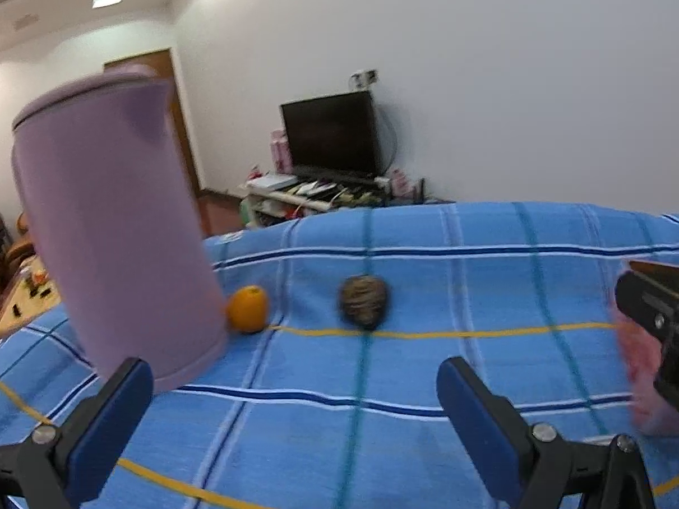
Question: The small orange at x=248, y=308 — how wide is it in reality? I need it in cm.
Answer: Around 3.7 cm across.

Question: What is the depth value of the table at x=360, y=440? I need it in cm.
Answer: The camera is 17.3 cm from the table at x=360, y=440.

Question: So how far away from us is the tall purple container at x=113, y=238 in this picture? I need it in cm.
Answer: Looks like 19.9 cm.

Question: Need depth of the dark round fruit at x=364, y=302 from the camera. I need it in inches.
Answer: It's about 10.3 in away.

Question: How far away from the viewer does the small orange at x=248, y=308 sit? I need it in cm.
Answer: It's 28.1 cm away.

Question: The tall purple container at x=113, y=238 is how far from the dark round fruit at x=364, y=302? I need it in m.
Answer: The distance is about 0.188 m.

